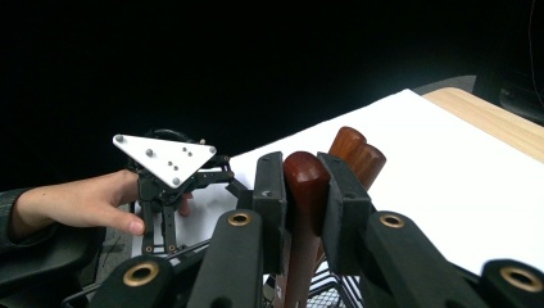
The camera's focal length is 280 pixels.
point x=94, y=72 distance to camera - 32.9 in
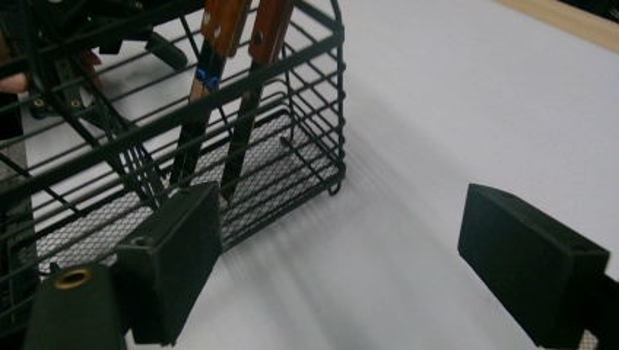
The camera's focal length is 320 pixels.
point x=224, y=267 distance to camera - 8.3 in
